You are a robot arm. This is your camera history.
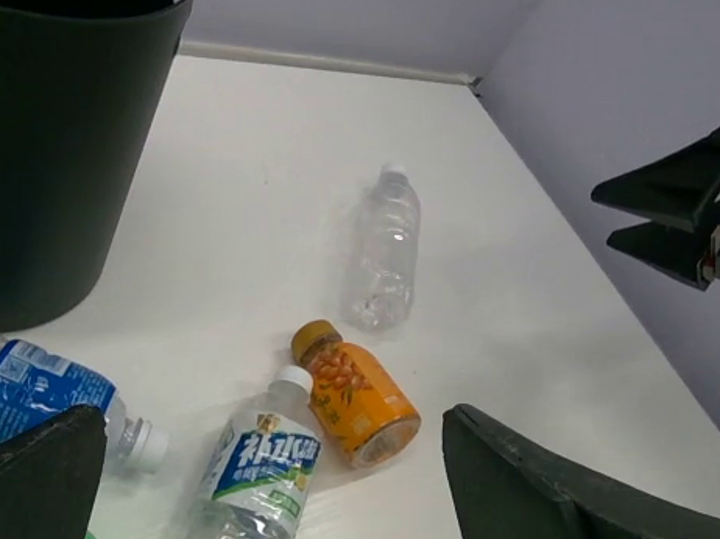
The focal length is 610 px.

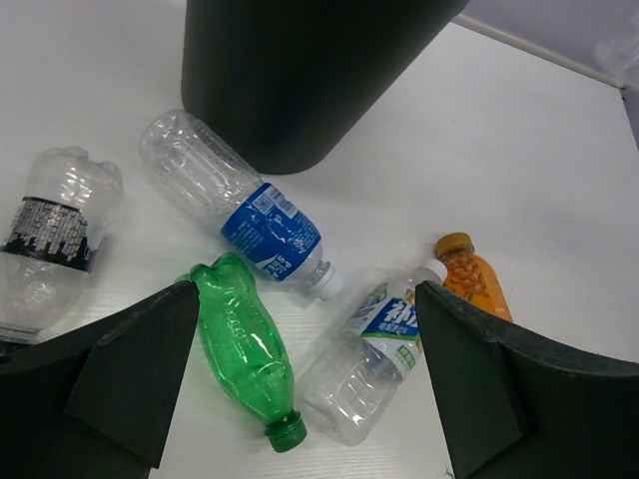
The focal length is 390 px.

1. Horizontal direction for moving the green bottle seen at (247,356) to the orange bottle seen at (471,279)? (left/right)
right
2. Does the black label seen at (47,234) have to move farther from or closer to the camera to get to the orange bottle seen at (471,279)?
farther
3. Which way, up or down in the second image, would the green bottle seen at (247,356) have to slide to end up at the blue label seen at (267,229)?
up
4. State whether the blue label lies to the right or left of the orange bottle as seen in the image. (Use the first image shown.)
left
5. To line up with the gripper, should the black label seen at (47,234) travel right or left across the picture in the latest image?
right
